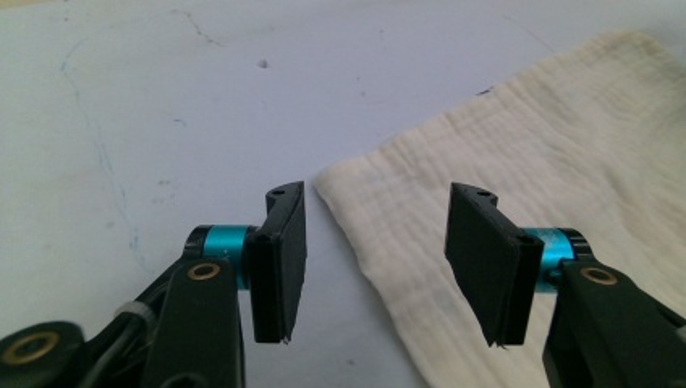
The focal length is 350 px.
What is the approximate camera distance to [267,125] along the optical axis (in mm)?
179

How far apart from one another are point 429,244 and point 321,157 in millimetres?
66

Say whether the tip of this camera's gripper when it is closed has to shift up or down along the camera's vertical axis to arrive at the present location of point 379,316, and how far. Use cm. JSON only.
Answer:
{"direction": "down", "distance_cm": 4.1}

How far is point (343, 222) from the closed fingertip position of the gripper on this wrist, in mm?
45

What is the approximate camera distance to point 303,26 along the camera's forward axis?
0.736 feet

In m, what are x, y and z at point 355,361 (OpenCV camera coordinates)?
(0.004, 0.062, 0.129)

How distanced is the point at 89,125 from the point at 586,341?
20.1 cm

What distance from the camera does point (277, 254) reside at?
74 millimetres

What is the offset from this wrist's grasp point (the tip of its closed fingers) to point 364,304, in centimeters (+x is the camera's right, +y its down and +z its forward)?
(-0.1, 3.7, 2.6)

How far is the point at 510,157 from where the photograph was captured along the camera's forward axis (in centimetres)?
19.1

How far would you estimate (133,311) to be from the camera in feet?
0.211

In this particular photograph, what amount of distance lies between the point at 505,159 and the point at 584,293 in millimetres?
140

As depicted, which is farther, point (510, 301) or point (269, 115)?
point (269, 115)

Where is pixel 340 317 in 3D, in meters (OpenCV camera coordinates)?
(-0.001, 0.048, 0.136)

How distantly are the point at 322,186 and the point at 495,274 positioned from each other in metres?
0.099

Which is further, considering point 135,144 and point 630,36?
point 630,36

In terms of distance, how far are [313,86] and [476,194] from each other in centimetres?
12.9

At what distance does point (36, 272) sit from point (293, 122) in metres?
0.122

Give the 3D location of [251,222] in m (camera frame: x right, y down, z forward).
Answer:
(-0.039, 0.012, 0.151)

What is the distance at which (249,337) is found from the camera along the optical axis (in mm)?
127

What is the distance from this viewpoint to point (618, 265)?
16.6 centimetres

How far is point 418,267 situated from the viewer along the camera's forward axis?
151 millimetres

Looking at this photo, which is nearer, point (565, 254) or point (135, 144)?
point (565, 254)

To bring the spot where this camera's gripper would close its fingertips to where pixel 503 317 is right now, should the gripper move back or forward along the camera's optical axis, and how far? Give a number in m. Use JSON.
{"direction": "back", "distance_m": 0.038}

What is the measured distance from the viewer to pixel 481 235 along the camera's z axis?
8.6cm

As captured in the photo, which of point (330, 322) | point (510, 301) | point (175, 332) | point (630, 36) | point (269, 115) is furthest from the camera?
point (630, 36)

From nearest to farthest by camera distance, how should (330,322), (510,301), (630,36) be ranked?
1. (510,301)
2. (330,322)
3. (630,36)
